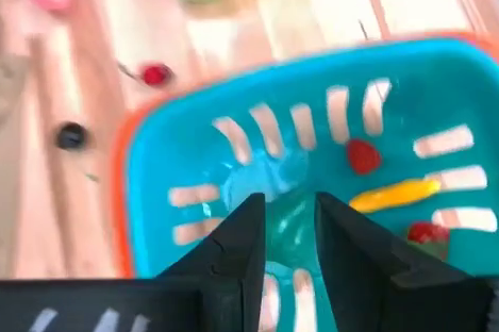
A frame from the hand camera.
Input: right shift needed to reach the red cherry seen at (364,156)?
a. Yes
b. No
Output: a.
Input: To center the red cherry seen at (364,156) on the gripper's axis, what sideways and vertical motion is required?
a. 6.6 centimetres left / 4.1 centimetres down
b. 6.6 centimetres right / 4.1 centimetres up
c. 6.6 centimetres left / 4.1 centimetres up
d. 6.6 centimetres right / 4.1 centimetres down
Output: d.
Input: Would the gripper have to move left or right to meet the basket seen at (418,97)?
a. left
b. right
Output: b.
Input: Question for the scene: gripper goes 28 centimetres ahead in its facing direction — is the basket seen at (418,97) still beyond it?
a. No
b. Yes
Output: a.
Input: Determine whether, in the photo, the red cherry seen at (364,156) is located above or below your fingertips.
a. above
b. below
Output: a.
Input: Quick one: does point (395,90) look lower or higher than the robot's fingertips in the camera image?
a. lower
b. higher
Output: b.
